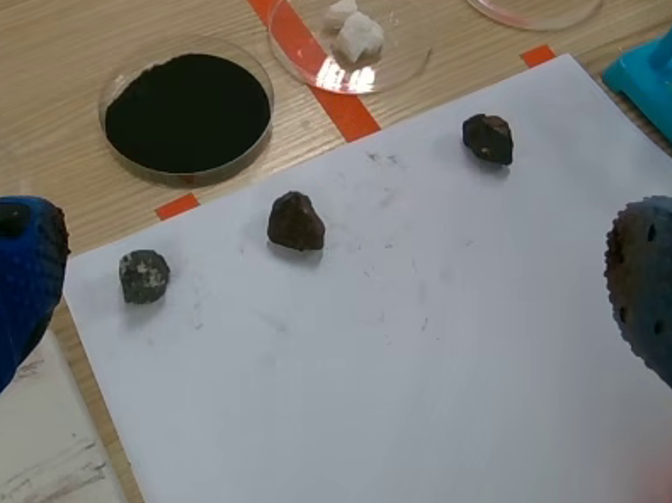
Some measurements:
<question>Find out if the white paper sheet at 412,376 is farther than 10 cm from the camera
Answer yes or no.</question>
<answer>Yes.</answer>
<question>what is distance of the spot at pixel 472,276 to the camera
I need it in centimeters. Roughly is fine. Tell me briefly.</question>
<answer>The camera is 31 cm from the spot at pixel 472,276.</answer>
<question>i need the depth for the spot at pixel 153,476
I need it in centimeters. Roughly is fine. Tell me briefly.</question>
<answer>26 cm, roughly.</answer>
<question>What's the 3D distance the spot at pixel 436,146 to the white paper sheet at 412,376, in centimeters? Roughly is fine. Tell me briefly.</question>
<answer>Straight line: 12 cm.</answer>
